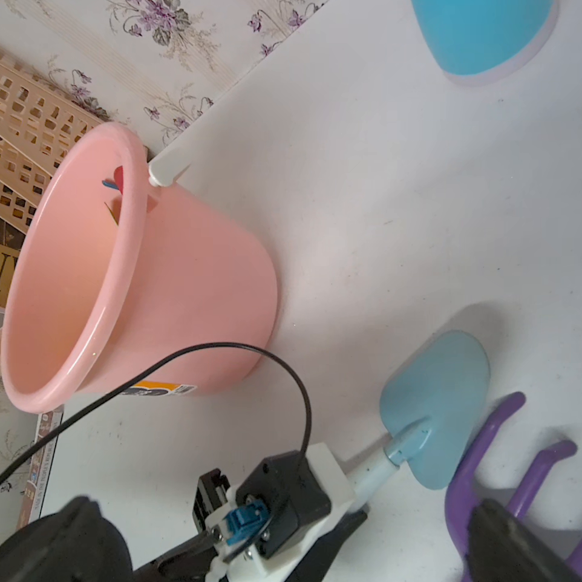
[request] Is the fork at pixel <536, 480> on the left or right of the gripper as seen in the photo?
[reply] Right.
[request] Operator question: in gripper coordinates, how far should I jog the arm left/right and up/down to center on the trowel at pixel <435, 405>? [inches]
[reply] 4 inches right, 4 inches down.
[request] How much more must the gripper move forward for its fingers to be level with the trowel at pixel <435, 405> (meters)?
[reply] Approximately 0.15 meters.
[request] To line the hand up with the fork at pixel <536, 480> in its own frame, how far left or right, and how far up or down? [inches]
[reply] 5 inches right, 4 inches down.
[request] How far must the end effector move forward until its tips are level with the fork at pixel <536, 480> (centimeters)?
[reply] Approximately 9 centimeters.
